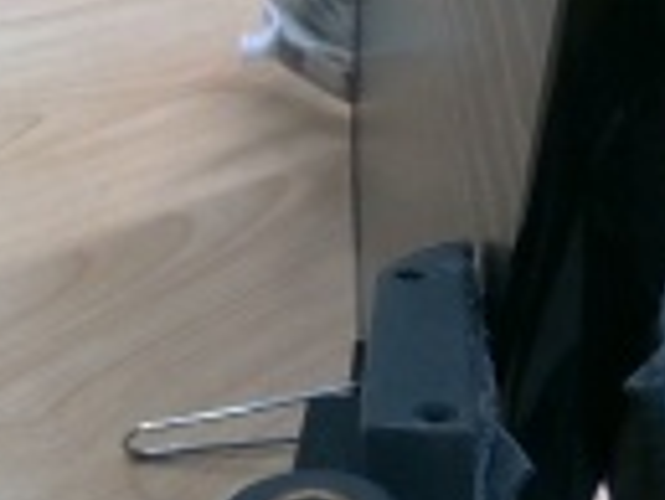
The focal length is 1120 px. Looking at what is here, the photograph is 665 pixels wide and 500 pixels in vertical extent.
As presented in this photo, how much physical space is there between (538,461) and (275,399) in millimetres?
272

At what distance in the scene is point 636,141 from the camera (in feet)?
0.256

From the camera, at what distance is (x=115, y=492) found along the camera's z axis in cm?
32.1

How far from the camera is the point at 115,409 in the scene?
13.39 inches

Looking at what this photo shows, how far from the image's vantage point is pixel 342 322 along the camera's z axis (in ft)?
1.295

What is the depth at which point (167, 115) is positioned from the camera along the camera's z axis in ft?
1.442

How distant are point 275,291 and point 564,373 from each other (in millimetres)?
308

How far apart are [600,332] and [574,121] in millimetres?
18

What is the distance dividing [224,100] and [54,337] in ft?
0.472

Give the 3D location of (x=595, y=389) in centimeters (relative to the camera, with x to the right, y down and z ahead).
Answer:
(2.1, 1.1, 8.9)

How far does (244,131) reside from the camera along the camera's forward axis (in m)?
0.448

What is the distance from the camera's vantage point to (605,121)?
0.078 metres

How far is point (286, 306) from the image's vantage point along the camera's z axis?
15.40 inches

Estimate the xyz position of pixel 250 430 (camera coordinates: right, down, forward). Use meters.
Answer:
(-0.025, 0.057, 0.351)

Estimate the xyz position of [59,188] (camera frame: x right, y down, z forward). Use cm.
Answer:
(-9.2, -2.0, 39.4)

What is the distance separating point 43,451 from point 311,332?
10.3 centimetres

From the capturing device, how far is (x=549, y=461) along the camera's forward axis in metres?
0.093
